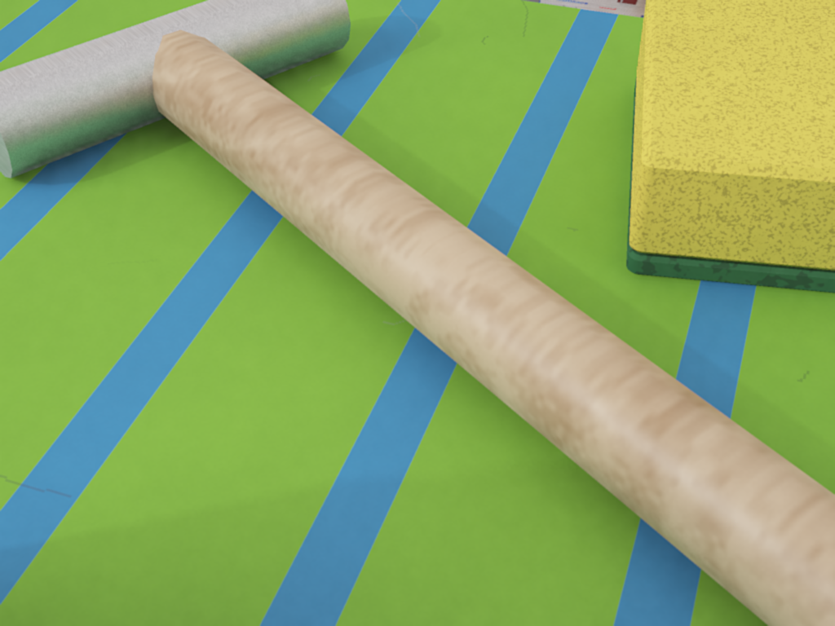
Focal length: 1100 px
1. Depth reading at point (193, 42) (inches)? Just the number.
12.0
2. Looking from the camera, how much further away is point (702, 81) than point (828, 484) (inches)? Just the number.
2.0
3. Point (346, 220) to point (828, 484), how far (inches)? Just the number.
4.6
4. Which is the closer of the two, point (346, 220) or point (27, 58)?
point (346, 220)
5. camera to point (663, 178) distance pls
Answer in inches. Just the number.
9.7
